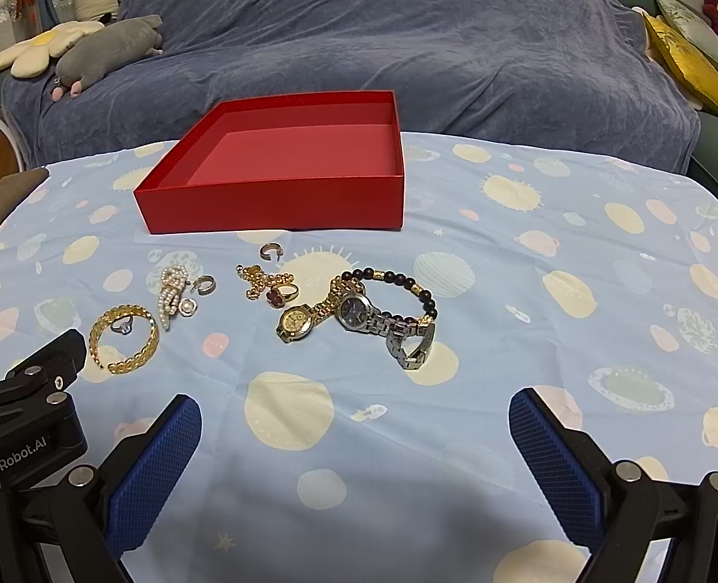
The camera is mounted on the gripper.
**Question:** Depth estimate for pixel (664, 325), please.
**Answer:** Around 235mm.

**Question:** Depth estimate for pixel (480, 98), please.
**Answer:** Around 779mm.

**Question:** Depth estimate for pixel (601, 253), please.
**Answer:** Around 296mm.

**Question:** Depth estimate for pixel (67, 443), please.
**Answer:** Around 82mm.

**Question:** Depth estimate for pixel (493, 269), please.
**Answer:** Around 282mm.

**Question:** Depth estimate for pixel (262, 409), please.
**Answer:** Around 203mm.

